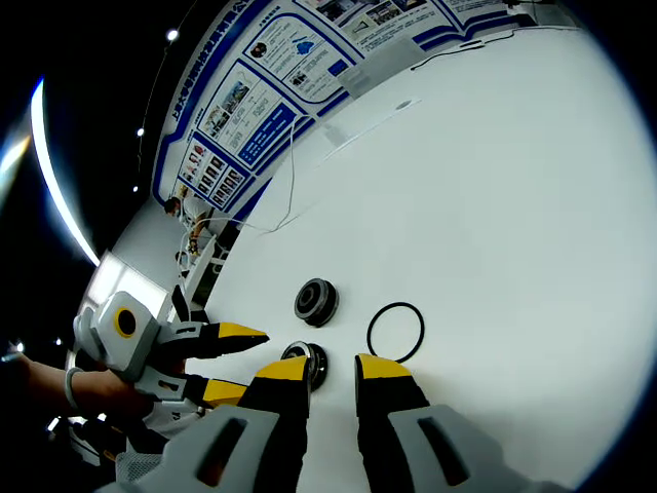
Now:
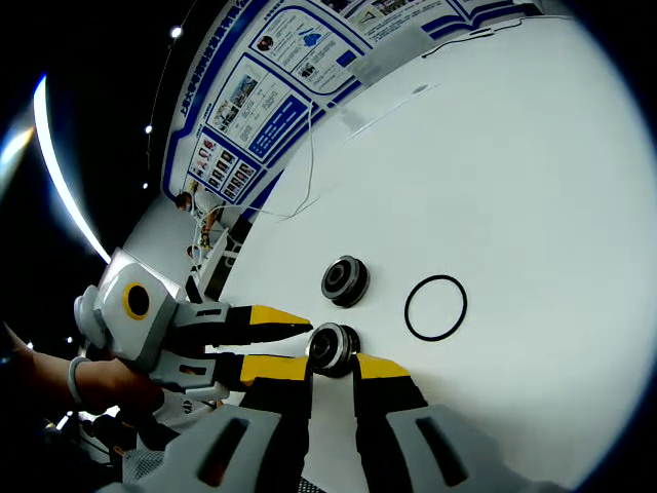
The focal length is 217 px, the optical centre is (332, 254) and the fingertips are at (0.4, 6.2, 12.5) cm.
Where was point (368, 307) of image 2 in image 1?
[335, 328]
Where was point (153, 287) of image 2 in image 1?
[139, 311]
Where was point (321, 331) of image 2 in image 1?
[292, 349]
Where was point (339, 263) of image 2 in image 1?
[309, 285]
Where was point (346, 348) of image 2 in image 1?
[314, 365]
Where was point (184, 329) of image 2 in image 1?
[166, 344]
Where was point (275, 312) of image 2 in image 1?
[239, 327]
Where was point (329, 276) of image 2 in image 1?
[300, 298]
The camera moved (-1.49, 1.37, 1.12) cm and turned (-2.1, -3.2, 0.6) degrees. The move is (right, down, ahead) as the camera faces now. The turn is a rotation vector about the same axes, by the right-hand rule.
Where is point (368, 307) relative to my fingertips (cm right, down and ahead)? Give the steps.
Match in image 1: (335, 328)
Lens distortion: small
With the camera's turn undone = (335, 328) rotated by (2.1, 3.2, -0.6) degrees = (348, 319)
Shift in x = 348 − 368 = -20 px
Pixels from centre = 348 − 332 = 16 px
Depth = (focal length × move right − pixels from centre × move ahead) ÷ shift = (217 × (-1.49) − 16 × 1.12) ÷ (-20) = (-323.33 − 17.92) ÷ (-20) = -341.25 ÷ (-20) = 17.1 cm
Right of the camera ≈ 2.9 cm
Down from the camera ≈ 4.4 cm
From the fingertips = (right, down, depth) − fingertips = (2.9, 4.4, 17.1) − (0.4, 6.2, 12.5) = (2.5, -1.8, 4.6) cm
If I closed now, would that point be between the fingertips? no
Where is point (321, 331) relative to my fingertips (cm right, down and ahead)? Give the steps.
Match in image 1: (292, 349)
Lens distortion: too large to triangulate
Estimated depth ≈ 16.0 cm
Right of the camera ≈ -0.8 cm
Down from the camera ≈ 6.0 cm
From the fingertips = (right, down, depth) − fingertips = (-0.8, 6.0, 16.0) − (0.4, 6.2, 12.5) = (-1.2, -0.2, 3.5) cm
If I closed now, would that point be between the fingertips? no
